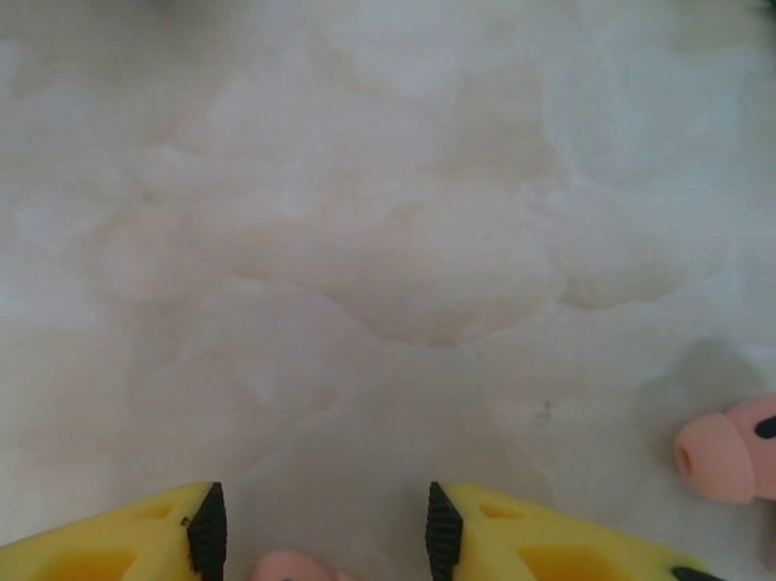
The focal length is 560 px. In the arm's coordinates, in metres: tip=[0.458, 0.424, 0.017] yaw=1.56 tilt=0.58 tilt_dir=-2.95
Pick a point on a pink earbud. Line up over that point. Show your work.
Pink earbud: at (724, 450)
Going straight down, the gripper lands at: (330, 504)
Offset right in the image ≈ 0.061 m
Offset up in the image ≈ 0.012 m
Image right, in the arm's axes = (cos(yaw), sin(yaw)) = (cos(1.56), sin(1.56)) = (0.011, 1.000)
Image up, in the arm's axes = (-sin(yaw), cos(yaw)) = (-1.000, 0.011)
Move = offset right * image right + offset up * image up = 0.061 * (0.011, 1.000) + 0.012 * (-1.000, 0.011) = (-0.011, 0.061) m
Goal = tip + move = (0.458, 0.424) + (-0.011, 0.061) = (0.447, 0.485) m
Distance to move = sqrt((-0.011)^2 + 0.061^2) = 0.062 m
Lined up to begin with (within 0.02 m)? 0.062 >= 0.02, so no
